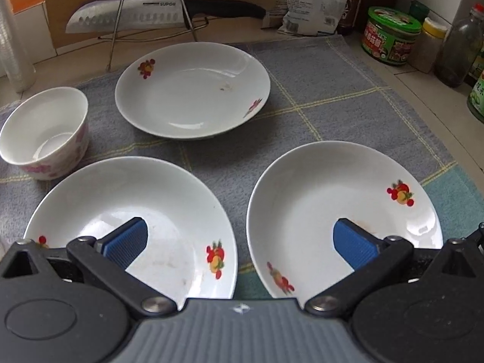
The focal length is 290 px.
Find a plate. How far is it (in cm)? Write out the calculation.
Position in the image: (190, 89)
Endpoints: (114, 96), (270, 85)
Apparent size = √((270 - 114)² + (96 - 85)²) = 156 px
Physical size ≈ 17.6 cm
Distance from the camera = focal length × physical size / apparent size = 290 × 17.6 / 156 = 32.7 cm
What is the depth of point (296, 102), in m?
0.351
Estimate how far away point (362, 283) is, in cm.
6.7
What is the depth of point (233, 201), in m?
0.258
